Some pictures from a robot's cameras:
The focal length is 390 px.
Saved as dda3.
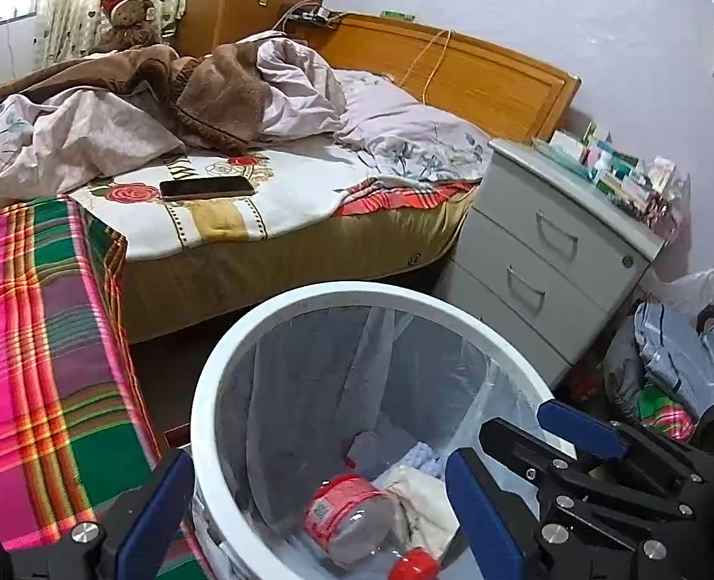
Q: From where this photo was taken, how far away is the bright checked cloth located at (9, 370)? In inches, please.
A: 6.2
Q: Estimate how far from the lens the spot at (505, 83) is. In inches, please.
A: 40.1
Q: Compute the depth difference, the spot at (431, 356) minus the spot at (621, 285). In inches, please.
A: -11.3
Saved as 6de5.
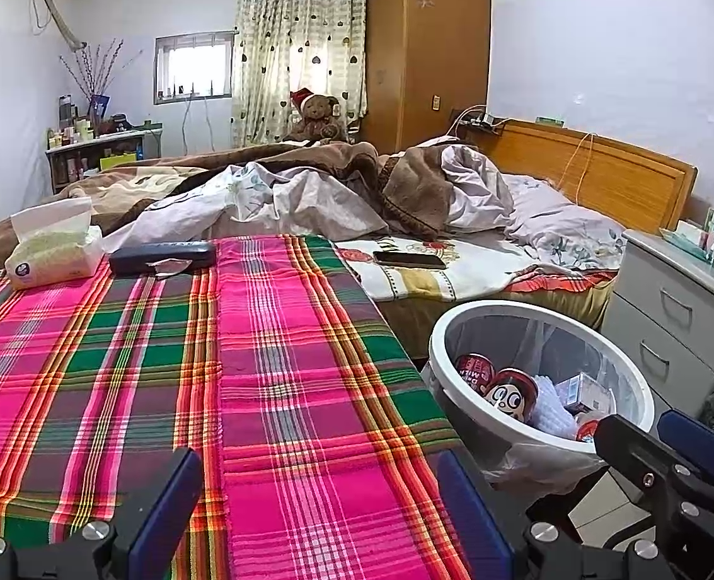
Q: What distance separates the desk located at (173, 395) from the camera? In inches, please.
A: 10.1
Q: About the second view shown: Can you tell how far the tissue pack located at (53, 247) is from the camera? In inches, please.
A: 15.9
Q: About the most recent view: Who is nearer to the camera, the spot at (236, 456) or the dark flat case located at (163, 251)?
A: spot at (236, 456)
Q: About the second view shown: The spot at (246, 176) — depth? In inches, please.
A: 33.7
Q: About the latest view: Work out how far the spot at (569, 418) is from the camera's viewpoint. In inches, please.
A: 12.2
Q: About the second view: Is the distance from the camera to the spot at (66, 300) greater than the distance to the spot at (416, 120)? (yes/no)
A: no
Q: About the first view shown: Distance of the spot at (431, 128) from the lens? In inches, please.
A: 36.2
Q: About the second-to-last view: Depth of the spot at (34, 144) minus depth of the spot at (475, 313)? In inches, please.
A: -16.8
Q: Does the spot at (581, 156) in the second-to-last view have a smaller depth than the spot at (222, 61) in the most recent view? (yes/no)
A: yes
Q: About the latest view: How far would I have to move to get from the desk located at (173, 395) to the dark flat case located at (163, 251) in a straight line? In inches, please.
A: 10.1
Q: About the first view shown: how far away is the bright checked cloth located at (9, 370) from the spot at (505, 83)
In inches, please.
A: 50.7
